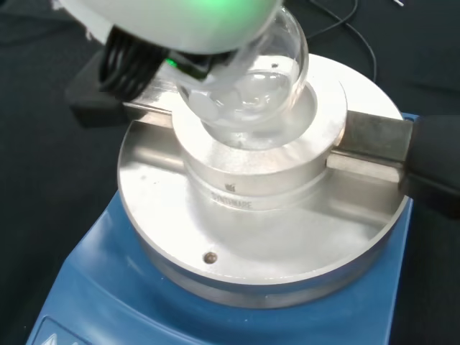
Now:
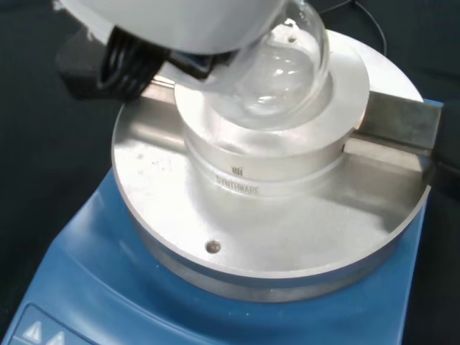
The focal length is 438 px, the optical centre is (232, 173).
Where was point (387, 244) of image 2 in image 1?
[368, 250]
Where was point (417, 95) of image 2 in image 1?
[395, 111]
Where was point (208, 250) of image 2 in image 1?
[205, 261]
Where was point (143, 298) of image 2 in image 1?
[149, 308]
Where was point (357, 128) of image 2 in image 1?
[337, 144]
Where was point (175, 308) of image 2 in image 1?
[178, 317]
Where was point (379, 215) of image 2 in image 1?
[362, 224]
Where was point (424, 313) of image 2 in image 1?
[418, 316]
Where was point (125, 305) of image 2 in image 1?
[133, 315]
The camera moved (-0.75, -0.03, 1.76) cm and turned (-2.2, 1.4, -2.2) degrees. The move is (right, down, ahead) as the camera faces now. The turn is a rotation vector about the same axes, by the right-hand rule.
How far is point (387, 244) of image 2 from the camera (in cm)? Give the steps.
Same point in image 1: (368, 250)
Lens distortion: small
Without the rotation = (368, 250) rotated by (2.2, -1.4, 2.2) degrees = (353, 237)
Parallax in x = 353 - 387 = -34 px
Pixels from centre = 353 - 232 = 121 px
Depth = (focal length * move right - pixels from centre * move ahead) / parallax = (438 * (-0.75) - 121 * 1.76) / (-34) = (-328.5 - 212.96) / (-34) = -541.46 / (-34) = 15.9 cm
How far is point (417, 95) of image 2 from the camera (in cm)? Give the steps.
Same point in image 1: (395, 111)
Lens distortion: small
Without the rotation = (395, 111) rotated by (2.2, -1.4, 2.2) degrees = (386, 100)
Parallax in x = 386 - 417 = -31 px
Pixels from centre = 386 - 232 = 154 px
Depth = (focal length * move right - pixels from centre * move ahead) / parallax = (438 * (-0.75) - 154 * 1.76) / (-31) = (-328.5 - 271.04) / (-31) = -599.54 / (-31) = 19.3 cm
